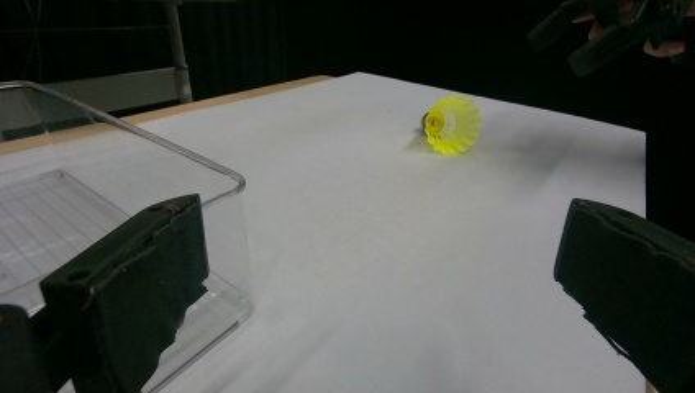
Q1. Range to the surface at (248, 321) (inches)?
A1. about 7.4 inches

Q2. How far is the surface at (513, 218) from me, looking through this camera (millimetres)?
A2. about 292 millimetres

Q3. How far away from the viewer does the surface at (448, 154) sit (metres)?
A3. about 0.395 metres

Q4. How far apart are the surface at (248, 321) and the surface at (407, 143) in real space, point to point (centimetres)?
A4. about 29.3 centimetres

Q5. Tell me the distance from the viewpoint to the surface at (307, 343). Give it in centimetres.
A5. about 17.8 centimetres

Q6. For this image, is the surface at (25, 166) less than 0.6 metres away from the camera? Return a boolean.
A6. true

